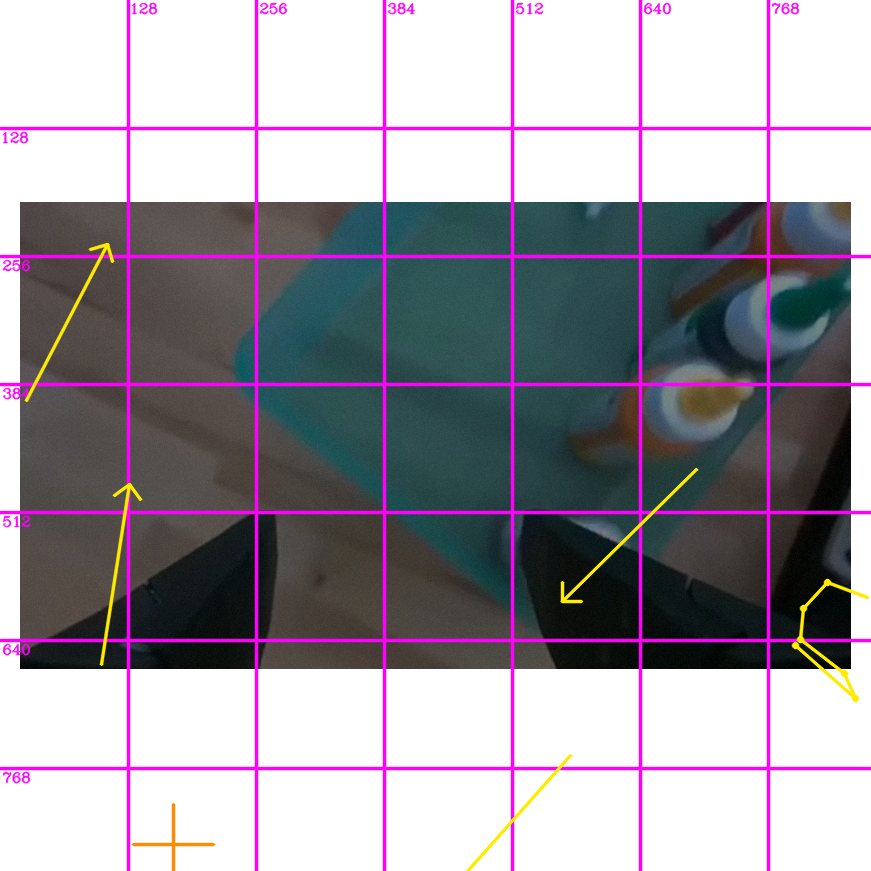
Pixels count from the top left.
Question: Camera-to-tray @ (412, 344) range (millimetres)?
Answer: 300

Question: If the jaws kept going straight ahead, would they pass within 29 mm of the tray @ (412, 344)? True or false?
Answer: true

